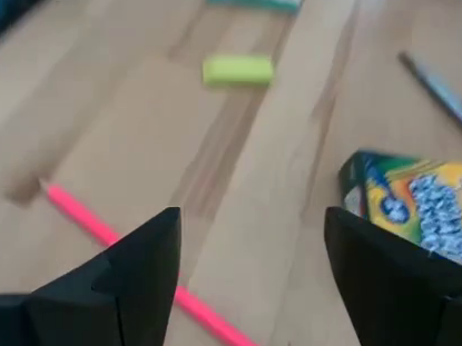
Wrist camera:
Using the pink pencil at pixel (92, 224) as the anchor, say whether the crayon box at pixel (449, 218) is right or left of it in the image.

right

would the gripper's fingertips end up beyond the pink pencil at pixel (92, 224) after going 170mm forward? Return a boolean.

true

